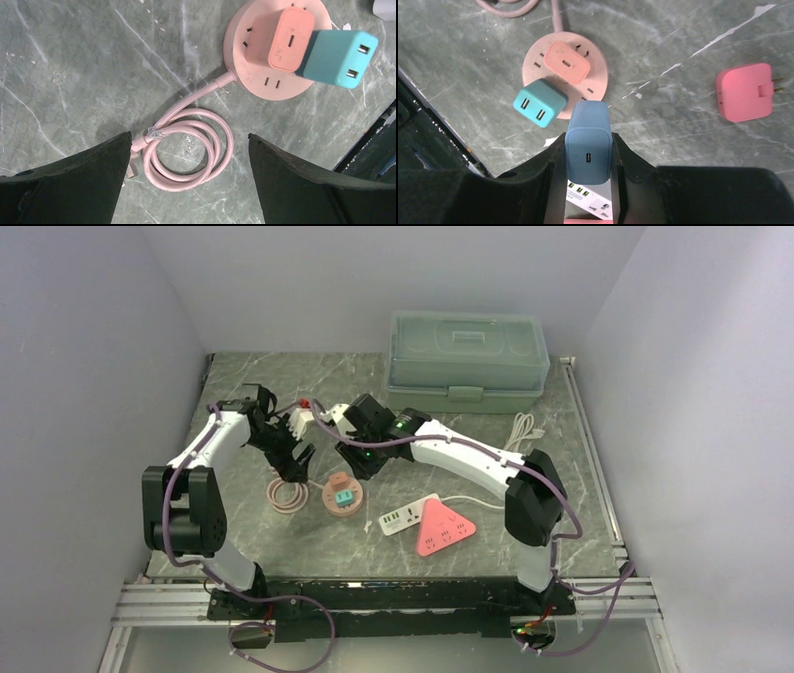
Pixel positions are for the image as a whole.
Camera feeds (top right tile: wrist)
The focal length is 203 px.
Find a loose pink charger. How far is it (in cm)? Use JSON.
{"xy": [744, 91], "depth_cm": 23.3}
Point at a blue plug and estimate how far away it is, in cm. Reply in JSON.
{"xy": [588, 156], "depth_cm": 12.1}
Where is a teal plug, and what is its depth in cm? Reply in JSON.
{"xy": [540, 103], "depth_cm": 19.1}
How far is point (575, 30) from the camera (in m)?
0.246
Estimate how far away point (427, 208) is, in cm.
3.0
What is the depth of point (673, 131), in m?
0.271
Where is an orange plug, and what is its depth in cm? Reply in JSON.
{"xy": [566, 62], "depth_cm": 18.7}
